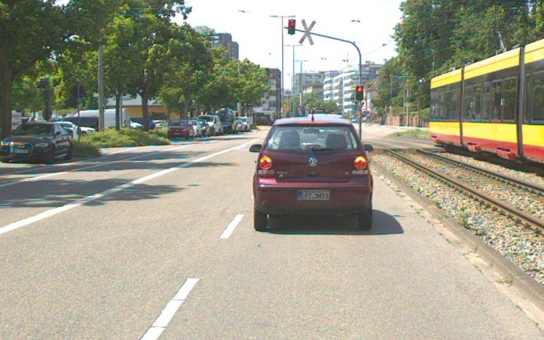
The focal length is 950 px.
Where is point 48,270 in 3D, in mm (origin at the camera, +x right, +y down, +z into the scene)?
(-2167, 924, 9411)

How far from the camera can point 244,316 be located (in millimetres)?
7232

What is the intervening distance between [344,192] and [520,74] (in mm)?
15425

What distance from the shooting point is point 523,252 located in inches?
414

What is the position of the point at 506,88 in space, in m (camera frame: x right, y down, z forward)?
(7.11, -2.36, 28.28)

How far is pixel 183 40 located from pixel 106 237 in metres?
63.0

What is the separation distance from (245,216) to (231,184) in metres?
6.66

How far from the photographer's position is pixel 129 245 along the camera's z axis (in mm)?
11098

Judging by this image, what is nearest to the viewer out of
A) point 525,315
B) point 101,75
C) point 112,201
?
point 525,315

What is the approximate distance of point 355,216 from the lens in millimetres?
12545

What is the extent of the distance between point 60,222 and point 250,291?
608 cm

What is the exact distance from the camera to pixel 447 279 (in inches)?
347

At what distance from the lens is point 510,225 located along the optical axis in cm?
1360

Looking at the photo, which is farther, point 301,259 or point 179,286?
point 301,259

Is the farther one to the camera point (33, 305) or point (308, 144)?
point (308, 144)

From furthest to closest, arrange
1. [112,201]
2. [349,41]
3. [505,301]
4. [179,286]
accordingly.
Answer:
[349,41] > [112,201] > [179,286] > [505,301]

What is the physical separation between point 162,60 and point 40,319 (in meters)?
61.1

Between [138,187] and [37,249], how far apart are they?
9.46m

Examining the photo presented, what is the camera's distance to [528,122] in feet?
83.3

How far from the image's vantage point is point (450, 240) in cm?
1157

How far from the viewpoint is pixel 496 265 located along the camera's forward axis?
9761 millimetres

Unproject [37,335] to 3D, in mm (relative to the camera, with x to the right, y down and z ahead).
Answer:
(-1597, 1070, 6646)

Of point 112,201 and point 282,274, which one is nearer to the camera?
point 282,274
